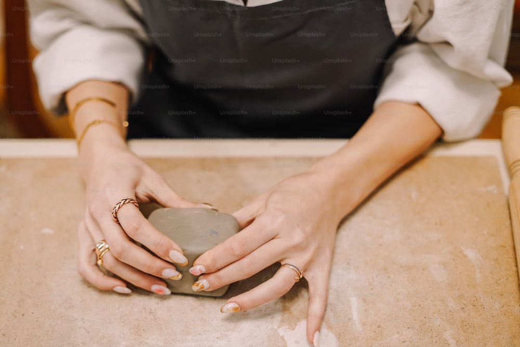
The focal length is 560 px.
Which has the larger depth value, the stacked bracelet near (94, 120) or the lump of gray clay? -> The stacked bracelet
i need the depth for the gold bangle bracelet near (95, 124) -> About 63.8 cm
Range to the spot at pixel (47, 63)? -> About 69.3 cm
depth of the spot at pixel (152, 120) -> About 82.0 cm
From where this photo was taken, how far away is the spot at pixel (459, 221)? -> About 60.0 cm
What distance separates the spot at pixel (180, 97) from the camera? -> About 79.2 cm
